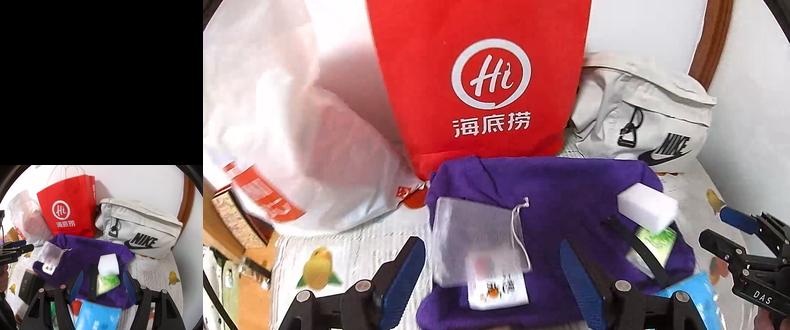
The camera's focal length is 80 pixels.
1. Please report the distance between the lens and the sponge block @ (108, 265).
I'd estimate 193 millimeters.
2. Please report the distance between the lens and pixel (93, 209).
I'd estimate 278 millimeters.
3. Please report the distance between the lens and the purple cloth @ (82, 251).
I'd estimate 298 millimeters.
